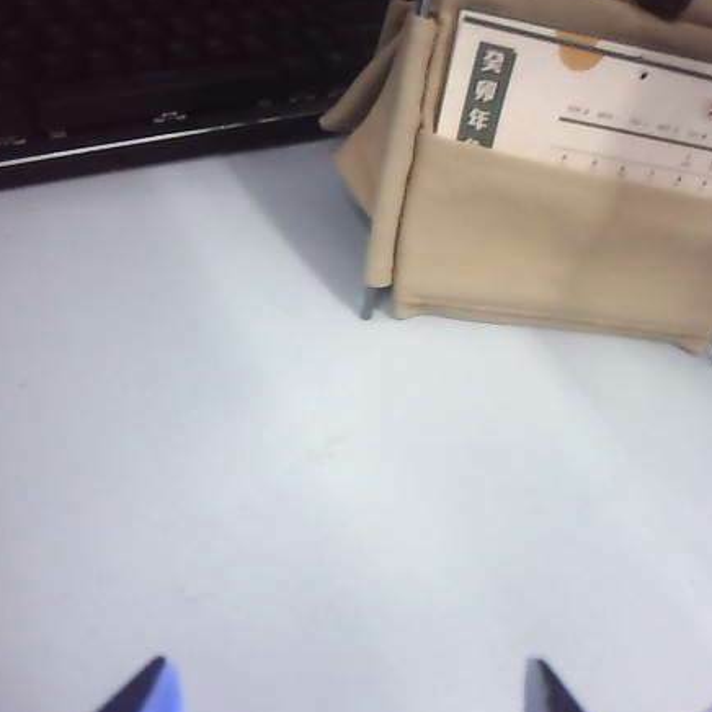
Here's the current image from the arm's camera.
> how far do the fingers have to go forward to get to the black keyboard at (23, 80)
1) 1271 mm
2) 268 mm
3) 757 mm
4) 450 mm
2
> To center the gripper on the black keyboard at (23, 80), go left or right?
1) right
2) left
2
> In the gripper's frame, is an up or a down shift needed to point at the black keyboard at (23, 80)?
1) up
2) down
1
